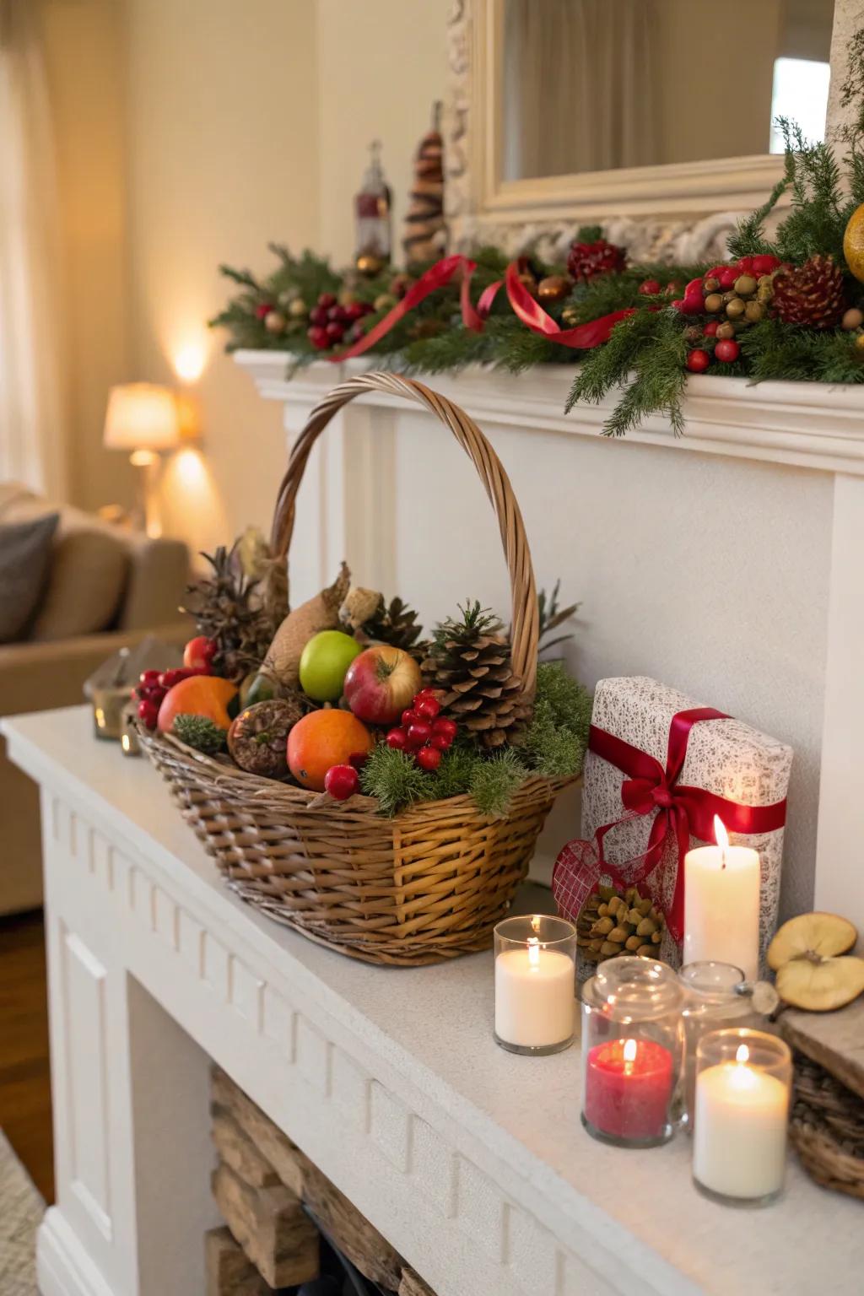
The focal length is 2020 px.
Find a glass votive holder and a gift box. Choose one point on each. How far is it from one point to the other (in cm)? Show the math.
Glass votive holder: pixel (631, 1051), depth ≈ 125.7 cm
Gift box: pixel (672, 798), depth ≈ 140.6 cm
Gap in the image plane ≈ 15.3 cm
Depth gap = 140.6 − 125.7 = 14.9 cm
Distance = √(gap in the image plane² + depth gap²) = √(15.3² + 14.9²) = 21.4 cm
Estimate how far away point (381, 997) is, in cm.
142.1
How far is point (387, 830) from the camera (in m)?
1.383
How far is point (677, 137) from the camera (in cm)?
162.3
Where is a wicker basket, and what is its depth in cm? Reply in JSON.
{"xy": [348, 840], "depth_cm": 139.3}
